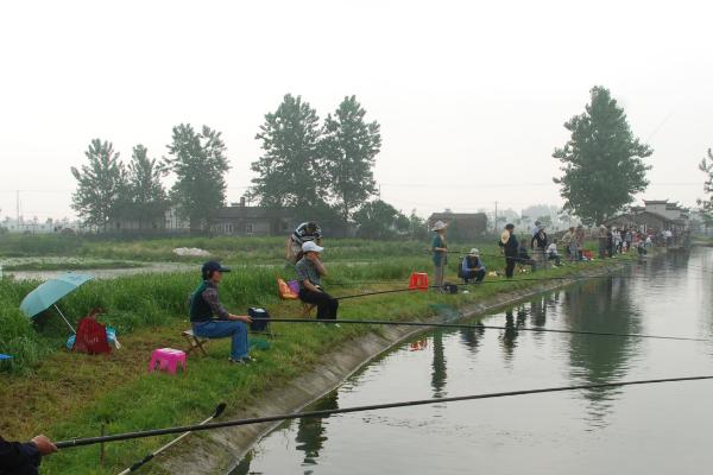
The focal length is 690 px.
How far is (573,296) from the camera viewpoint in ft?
82.8

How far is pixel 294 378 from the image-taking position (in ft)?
36.4

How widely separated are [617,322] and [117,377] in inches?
544

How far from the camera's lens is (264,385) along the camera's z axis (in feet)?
33.5

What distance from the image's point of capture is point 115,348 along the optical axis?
10.5 m

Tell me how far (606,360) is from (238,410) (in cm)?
783

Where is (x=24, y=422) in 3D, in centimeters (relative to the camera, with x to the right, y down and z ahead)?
(-357, 199, 741)

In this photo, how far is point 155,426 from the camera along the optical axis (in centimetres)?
780

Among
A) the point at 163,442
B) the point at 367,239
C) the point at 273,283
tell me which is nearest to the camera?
the point at 163,442

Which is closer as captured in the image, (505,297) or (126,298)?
(126,298)

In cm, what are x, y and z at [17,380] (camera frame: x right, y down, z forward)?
(-417, 176, 845)

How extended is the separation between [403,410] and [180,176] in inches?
2756

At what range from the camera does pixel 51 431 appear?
7.27 metres

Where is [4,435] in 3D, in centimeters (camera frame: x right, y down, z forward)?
(-360, 202, 703)

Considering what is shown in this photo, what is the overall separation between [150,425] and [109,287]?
575 cm

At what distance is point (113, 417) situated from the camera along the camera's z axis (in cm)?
784

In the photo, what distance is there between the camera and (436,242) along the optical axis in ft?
64.0

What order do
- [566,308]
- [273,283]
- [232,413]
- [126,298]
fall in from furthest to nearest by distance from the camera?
[566,308] → [273,283] → [126,298] → [232,413]

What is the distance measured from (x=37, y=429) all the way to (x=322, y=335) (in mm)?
6711

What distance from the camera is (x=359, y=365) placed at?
13.5m

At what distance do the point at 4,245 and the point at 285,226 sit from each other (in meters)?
27.5

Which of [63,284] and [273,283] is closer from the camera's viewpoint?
[63,284]
